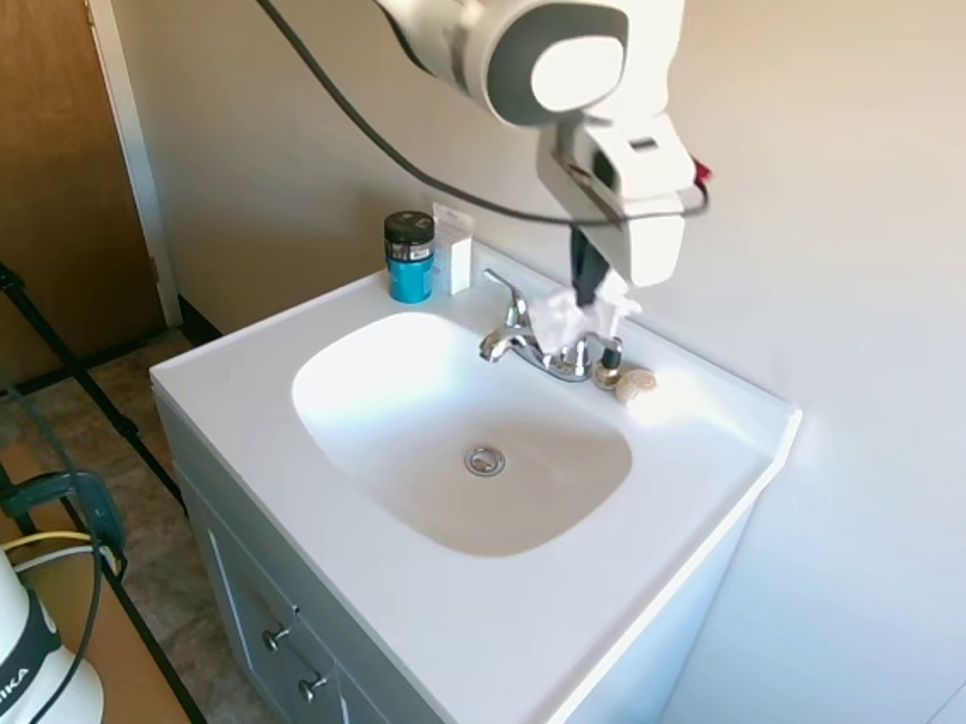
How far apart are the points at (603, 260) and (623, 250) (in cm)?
9.1
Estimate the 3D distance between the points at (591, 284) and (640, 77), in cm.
21.3
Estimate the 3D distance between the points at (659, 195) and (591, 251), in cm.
11.2
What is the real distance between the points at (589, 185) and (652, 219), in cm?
8.4
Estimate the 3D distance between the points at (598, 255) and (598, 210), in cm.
6.4
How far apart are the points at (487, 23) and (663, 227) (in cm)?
20.2
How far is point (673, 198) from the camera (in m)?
0.508
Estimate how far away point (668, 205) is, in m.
0.507
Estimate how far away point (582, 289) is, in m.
0.649
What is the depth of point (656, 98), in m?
0.506
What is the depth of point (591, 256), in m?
0.614
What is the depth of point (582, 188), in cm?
58.0
